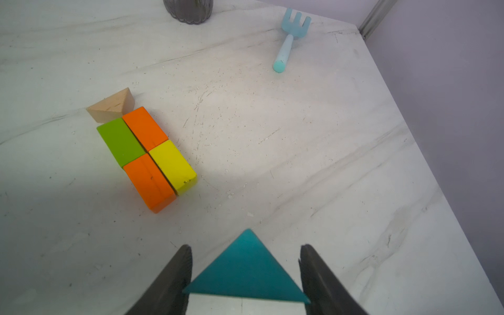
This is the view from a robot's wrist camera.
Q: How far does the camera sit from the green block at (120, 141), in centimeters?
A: Looks like 21.7 centimeters.
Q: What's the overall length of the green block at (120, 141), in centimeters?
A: 5.9 centimeters.
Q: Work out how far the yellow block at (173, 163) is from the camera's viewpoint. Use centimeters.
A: The camera is 22.1 centimeters from the yellow block at (173, 163).
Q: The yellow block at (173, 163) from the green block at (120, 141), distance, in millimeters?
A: roughly 69 millimeters
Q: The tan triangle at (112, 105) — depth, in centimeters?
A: I'd say 23.4 centimeters.
